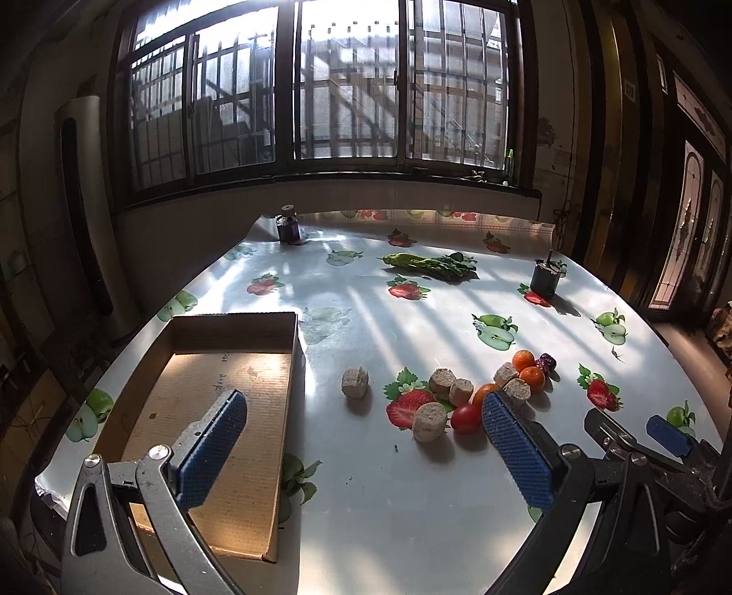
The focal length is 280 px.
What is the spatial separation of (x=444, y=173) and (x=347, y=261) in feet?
3.323

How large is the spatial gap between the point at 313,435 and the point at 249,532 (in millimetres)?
119

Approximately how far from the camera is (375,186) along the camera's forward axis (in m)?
1.278

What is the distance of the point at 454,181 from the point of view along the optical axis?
49.05 inches

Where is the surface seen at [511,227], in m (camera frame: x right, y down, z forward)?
(0.416, -0.229, 0.699)

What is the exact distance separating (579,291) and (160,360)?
79.3 centimetres

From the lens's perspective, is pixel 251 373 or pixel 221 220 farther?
pixel 221 220

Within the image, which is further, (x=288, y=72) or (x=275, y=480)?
(x=288, y=72)

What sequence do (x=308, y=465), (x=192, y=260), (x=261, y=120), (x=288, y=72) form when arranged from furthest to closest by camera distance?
(x=192, y=260)
(x=261, y=120)
(x=288, y=72)
(x=308, y=465)

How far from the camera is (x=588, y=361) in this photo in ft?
1.061

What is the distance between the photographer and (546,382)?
30.1 centimetres

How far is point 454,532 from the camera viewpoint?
0.166m

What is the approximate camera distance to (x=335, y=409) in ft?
0.927

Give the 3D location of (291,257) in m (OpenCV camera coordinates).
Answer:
(-0.170, -0.117, 0.629)

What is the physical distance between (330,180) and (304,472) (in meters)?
1.311

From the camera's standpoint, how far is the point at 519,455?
7.5cm

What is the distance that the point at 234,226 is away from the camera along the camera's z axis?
4.580 feet

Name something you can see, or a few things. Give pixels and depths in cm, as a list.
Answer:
- tomato (465, 418): 24.4 cm
- table (412, 504): 19.2 cm
- cardboard box (200, 384): 29.4 cm
